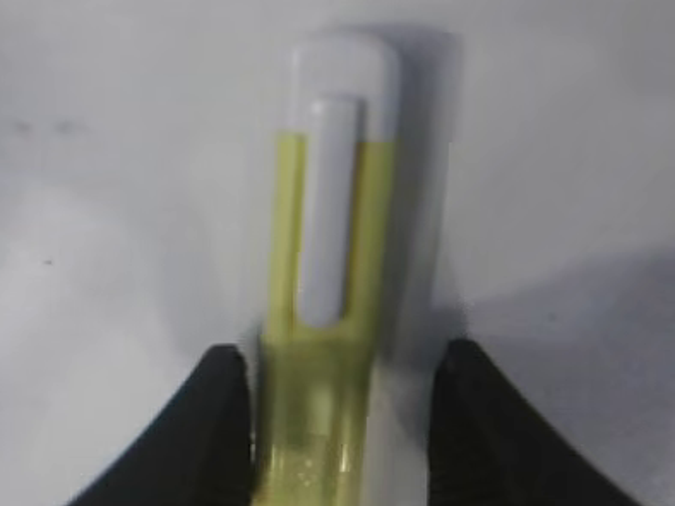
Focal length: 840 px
Input: So how far is the spot at [281, 71] from the spot at [403, 503], in centimetres? Spell it out.
Output: seven centimetres
Input: Give me the range from the camera to the yellow pen @ [322, 328]. [centimetres] Spell it out.
Output: eleven centimetres
Input: Work out how far the spot at [487, 225] is from the camera's viewpoint. [centimetres] Spell it out.
Output: eleven centimetres
